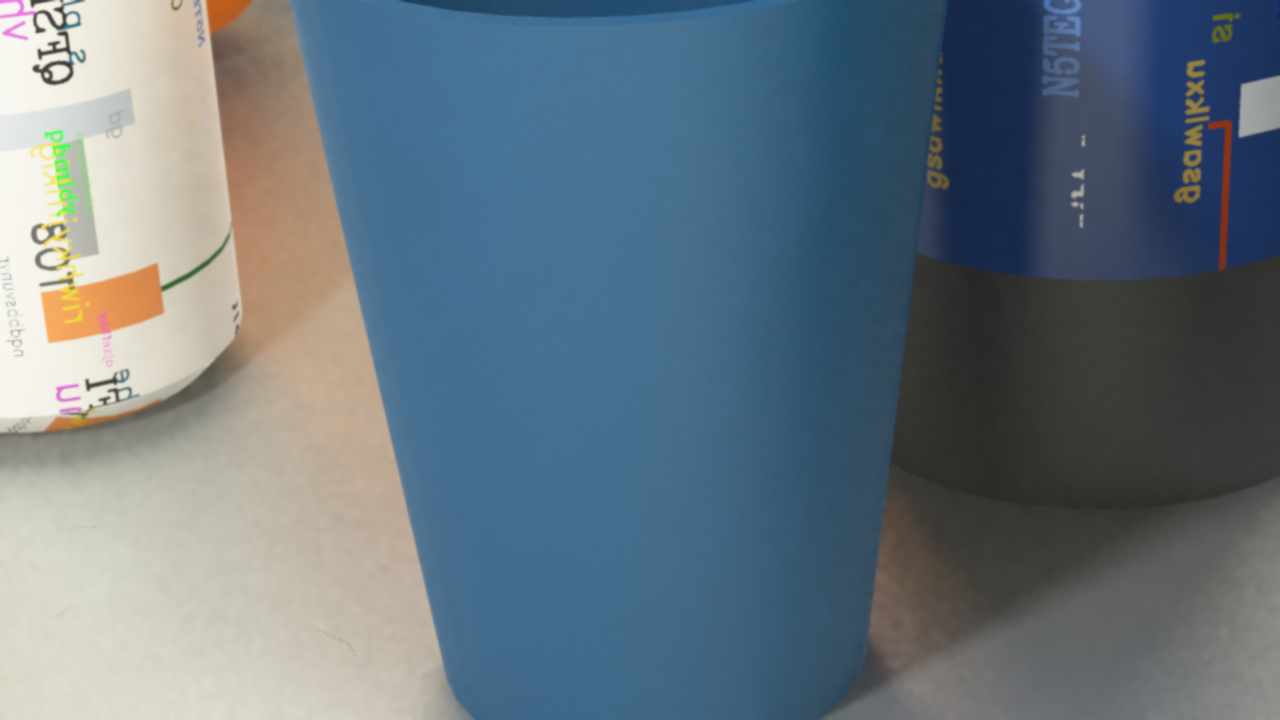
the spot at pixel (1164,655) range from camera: 423 millimeters
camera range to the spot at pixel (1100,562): 447 millimeters
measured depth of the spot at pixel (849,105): 359 millimeters
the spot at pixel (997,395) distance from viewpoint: 458 millimeters
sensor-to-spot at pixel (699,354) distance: 367 millimeters
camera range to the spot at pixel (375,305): 386 millimeters
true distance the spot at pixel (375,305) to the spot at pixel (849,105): 71 millimeters
